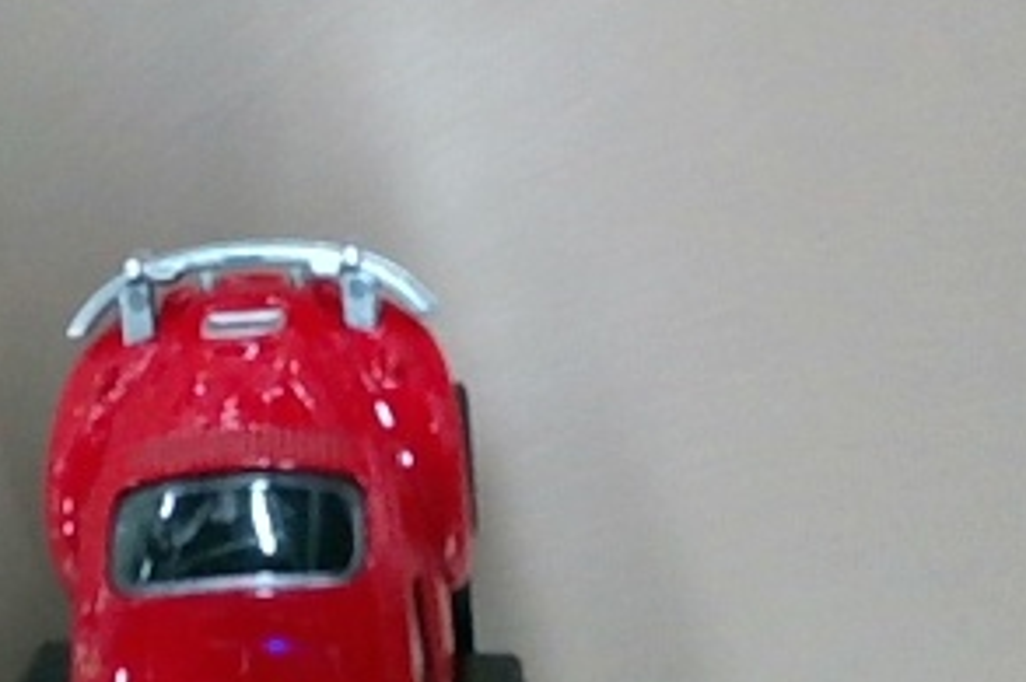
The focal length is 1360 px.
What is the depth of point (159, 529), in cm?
13.0
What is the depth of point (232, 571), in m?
0.129
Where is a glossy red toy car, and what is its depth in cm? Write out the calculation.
Position in the image: (264, 515)
Opposite edges: (75, 657), (456, 657)
Size in the image = 456 - 75 = 381 px
Physical size ≈ 3.9 cm
Depth = focal length × physical size / size in the image = 1360 × 3.9 / 381 = 13.9 cm
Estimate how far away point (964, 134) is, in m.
0.226
